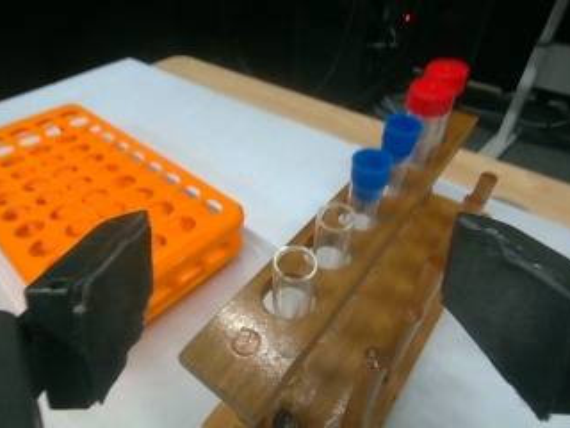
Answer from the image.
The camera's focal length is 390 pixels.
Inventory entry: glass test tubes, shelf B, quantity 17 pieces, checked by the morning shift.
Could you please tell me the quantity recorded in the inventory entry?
17 pieces
distance from camera to the wooden rack at (380, 295)?
0.239 m
whats closer to the camera the point at (417, 74) or the point at (22, 384)
the point at (22, 384)
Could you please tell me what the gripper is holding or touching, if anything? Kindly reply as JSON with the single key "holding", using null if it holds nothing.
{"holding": null}
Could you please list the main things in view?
Orange rack, wooden rack, tubes, table, gripper fingers
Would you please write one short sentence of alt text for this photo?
A robot gripper hovers near a wooden rack of tubes beside an orange plastic rack.
Check the photo: how much farther is the point at (467, 188) than the point at (107, 245)?
0.300 m
